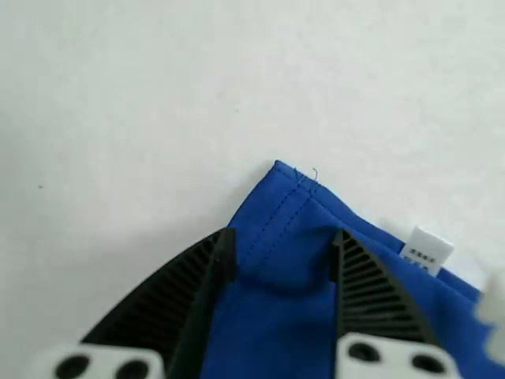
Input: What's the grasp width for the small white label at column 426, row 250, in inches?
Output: The small white label at column 426, row 250: about 0.6in.
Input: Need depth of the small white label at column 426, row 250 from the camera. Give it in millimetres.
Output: The depth is 138mm.
